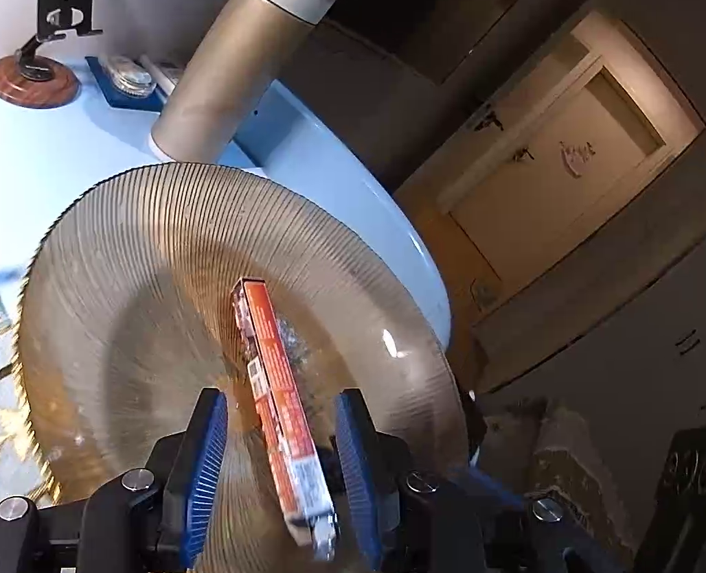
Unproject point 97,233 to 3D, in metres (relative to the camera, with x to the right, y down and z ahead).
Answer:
(-0.126, -0.027, 0.182)

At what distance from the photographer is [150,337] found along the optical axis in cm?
22.9

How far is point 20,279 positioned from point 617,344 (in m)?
2.02

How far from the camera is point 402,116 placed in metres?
1.24

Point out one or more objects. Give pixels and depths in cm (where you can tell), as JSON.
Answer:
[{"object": "tall beige tumbler", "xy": [242, 62], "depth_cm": 28.6}, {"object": "black phone stand", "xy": [63, 7], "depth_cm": 22.9}, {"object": "slim orange box", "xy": [276, 378], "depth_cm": 24.5}, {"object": "ribbed amber glass plate", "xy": [118, 234]}]

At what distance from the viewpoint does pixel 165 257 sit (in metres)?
0.26

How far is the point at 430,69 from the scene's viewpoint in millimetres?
773

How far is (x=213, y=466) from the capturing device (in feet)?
0.29

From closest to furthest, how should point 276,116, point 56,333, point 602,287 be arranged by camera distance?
point 56,333 < point 276,116 < point 602,287

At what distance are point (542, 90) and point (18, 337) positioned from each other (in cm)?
284.0

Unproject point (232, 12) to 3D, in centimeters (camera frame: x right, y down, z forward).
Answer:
(-8.2, -21.0, 26.2)

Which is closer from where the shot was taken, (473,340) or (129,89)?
(129,89)

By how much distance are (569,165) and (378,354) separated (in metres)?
3.60

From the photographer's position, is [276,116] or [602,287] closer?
[276,116]

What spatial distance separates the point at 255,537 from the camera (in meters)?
0.19

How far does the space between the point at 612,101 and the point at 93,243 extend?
12.812ft

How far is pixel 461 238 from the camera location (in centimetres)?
360.6

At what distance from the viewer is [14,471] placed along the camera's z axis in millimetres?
131
